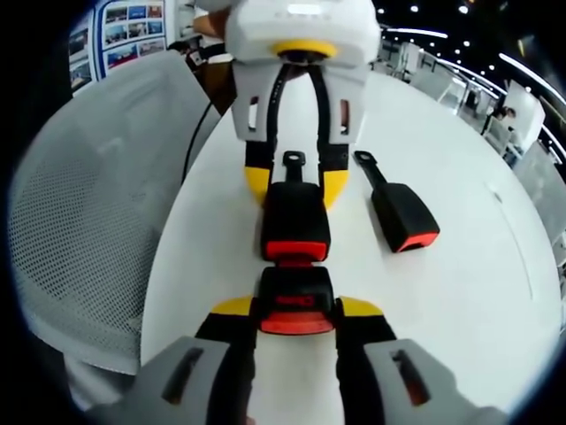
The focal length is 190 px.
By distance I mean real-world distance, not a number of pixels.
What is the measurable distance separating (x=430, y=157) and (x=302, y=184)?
28.6 centimetres

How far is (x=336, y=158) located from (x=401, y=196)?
8.1cm

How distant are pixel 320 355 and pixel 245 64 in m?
0.203

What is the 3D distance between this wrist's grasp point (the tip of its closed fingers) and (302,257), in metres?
0.034

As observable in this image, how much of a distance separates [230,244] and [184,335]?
9.0 cm

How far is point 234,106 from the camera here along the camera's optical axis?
112 millimetres

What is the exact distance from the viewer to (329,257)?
0.153 m

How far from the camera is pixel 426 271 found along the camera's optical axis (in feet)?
0.458

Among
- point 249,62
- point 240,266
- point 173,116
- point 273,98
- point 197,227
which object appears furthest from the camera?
point 173,116

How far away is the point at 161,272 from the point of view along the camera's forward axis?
0.456ft

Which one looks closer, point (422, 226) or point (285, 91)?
point (422, 226)

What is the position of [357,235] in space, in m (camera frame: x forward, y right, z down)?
(0.165, 0.064, 0.018)

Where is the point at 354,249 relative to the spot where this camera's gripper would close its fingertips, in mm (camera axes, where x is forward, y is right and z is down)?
(31, 53, -33)

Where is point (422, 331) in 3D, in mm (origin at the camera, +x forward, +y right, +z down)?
(106, 113, 98)

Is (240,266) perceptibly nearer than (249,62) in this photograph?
No

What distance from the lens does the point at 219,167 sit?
22.5 centimetres

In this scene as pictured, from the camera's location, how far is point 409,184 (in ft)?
0.698

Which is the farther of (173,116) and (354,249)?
(173,116)

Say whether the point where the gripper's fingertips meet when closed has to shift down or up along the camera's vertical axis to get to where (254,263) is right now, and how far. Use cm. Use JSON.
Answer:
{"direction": "up", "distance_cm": 2.3}

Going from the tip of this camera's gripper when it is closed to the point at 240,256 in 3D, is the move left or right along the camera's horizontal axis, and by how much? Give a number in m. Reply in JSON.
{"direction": "left", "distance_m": 0.046}

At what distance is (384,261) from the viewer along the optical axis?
14.9cm

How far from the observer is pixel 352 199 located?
193 millimetres

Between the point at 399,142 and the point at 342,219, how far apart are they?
23.7 cm

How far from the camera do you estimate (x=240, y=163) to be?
23.0cm

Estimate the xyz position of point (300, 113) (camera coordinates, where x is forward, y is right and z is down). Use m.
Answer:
(0.334, 0.022, -0.205)

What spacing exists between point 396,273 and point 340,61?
0.170 meters

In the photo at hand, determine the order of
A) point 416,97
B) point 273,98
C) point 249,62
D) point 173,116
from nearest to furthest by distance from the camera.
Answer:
point 249,62 → point 273,98 → point 173,116 → point 416,97
